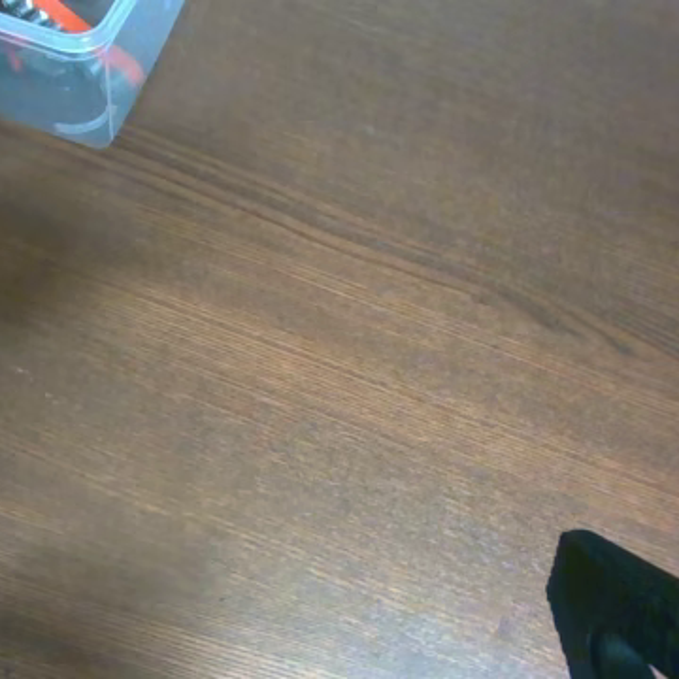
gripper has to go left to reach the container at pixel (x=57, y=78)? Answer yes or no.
yes
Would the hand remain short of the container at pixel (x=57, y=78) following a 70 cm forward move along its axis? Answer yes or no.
no
